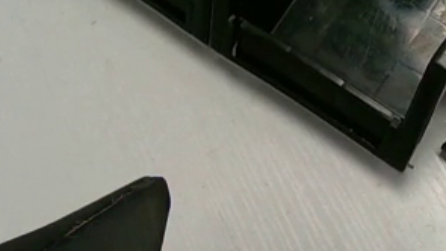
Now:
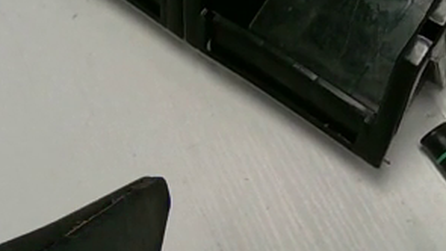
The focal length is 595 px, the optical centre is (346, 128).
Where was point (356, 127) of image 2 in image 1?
[380, 132]
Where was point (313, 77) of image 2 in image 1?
[340, 83]
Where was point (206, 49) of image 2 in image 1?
[231, 54]
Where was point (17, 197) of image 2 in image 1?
[31, 201]
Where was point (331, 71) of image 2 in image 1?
[352, 79]
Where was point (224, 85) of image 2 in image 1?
[244, 91]
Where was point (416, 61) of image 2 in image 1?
out of view
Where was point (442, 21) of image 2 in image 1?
out of view
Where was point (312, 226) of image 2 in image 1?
[332, 230]
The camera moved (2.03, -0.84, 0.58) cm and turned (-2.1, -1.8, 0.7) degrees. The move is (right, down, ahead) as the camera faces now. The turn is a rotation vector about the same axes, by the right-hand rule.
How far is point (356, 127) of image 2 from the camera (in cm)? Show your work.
Same point in image 1: (380, 132)
Lens distortion: small
Without the rotation = (380, 132) rotated by (2.1, 1.8, -0.7) degrees = (399, 110)
Parallax in x = 399 - 356 = 43 px
Pixels from centre = 399 - 346 = 53 px
Depth = (focal length * move right - pixels from centre * move ahead) / parallax = (595 * 2.03 - 53 * 0.58) / 43 = (1207.85 - 30.74) / 43 = 1177.11 / 43 = 27.4 cm
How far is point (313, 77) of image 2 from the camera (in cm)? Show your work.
Same point in image 1: (340, 83)
Lens distortion: small
Without the rotation = (340, 83) rotated by (2.1, 1.8, -0.7) degrees = (358, 61)
Parallax in x = 358 - 313 = 45 px
Pixels from centre = 358 - 346 = 12 px
Depth = (focal length * move right - pixels from centre * move ahead) / parallax = (595 * 2.03 - 12 * 0.58) / 45 = (1207.85 - 6.96) / 45 = 1200.89 / 45 = 26.7 cm
